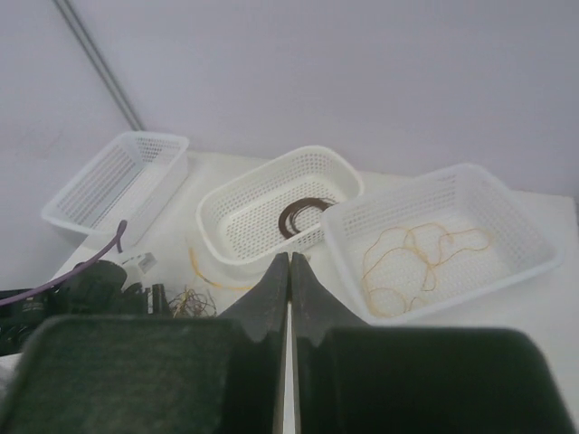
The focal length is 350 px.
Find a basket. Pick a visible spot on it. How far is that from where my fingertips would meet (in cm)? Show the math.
Where the fingertips would meet: at (288, 260), depth ≈ 14.9 cm
Basket: at (459, 198), depth ≈ 74.9 cm
Ahead = object depth − fingertip depth = 74.9 − 14.9 = 60.0 cm
Right of the fingertips ≈ 35.9 cm
Down from the fingertips ≈ -6.0 cm
Distance = √(ahead² + right² + down²) = √(60.0² + 35.9² + (-6.0)²) = 70.2 cm
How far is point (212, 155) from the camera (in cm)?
106.2
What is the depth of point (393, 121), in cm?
76.6
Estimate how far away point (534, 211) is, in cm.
75.1
